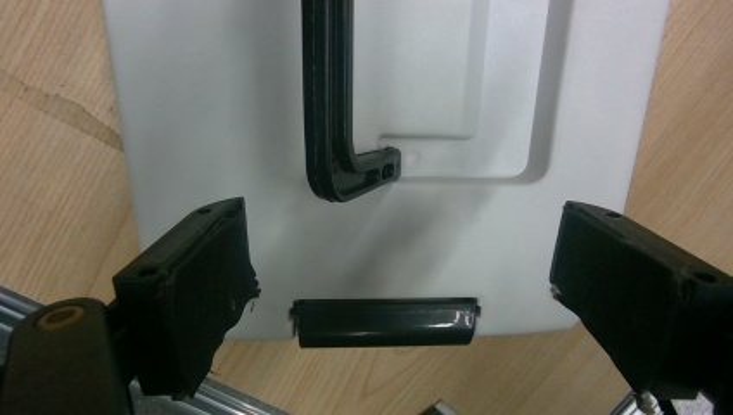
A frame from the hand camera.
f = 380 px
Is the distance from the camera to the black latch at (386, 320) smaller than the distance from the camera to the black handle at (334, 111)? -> No.
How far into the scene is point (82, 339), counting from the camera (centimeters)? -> Estimated at 5.9 cm.
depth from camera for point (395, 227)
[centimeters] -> Close to 13.5 cm.
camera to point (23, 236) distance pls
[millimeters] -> That's 150 mm.
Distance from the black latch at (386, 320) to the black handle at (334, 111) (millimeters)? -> Best guess: 86 mm.
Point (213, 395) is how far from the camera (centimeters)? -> Its depth is about 17.2 cm.
